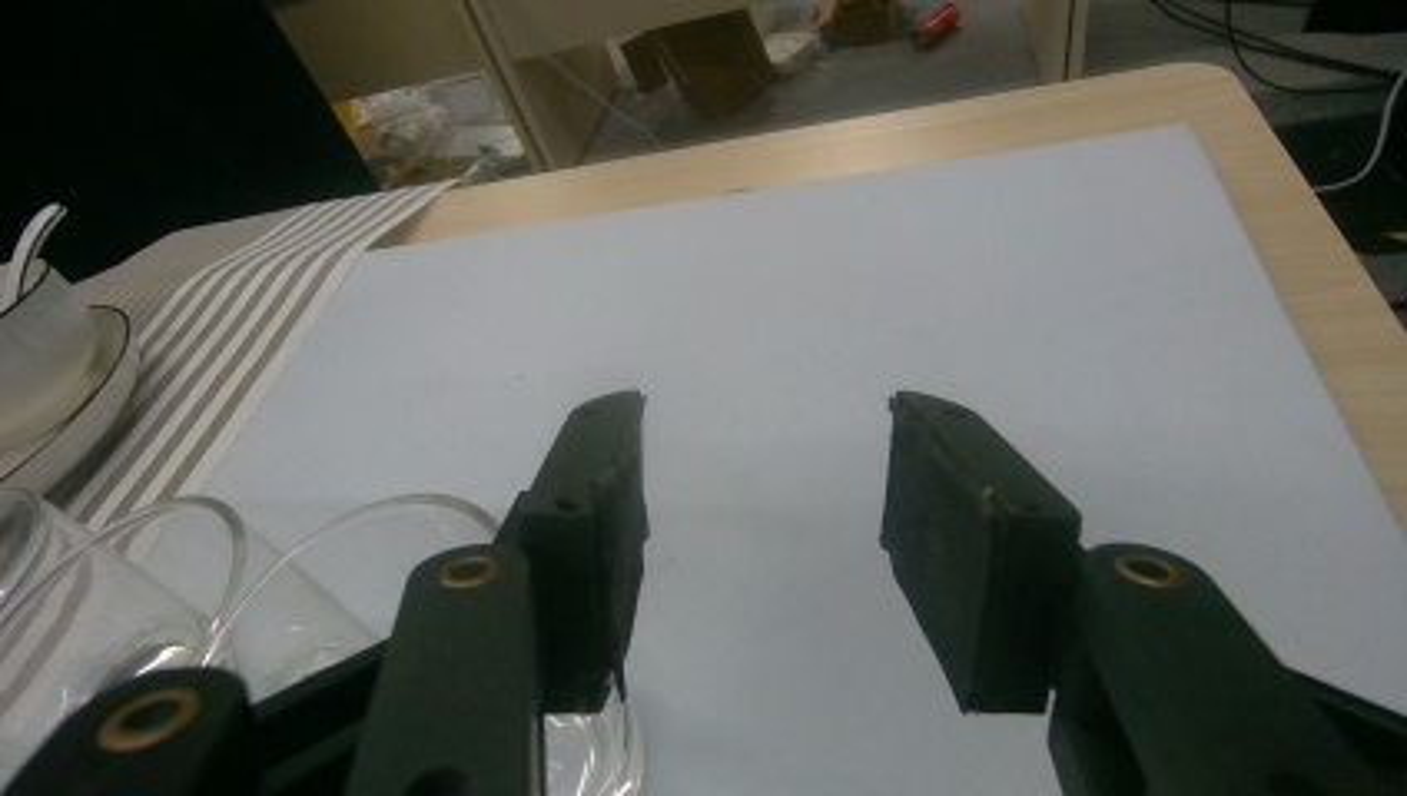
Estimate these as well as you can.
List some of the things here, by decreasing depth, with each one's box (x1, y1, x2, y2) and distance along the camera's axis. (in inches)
- clear plastic bag: [355, 96, 455, 189]; 89.5 in
- cardboard box: [621, 10, 773, 113]; 71.8 in
- striped cloth: [50, 182, 451, 527]; 16.6 in
- white spoon: [0, 202, 66, 312]; 15.3 in
- white bowl: [0, 269, 100, 451]; 14.3 in
- white plate: [0, 305, 139, 491]; 14.1 in
- white board: [209, 129, 1407, 796]; 10.0 in

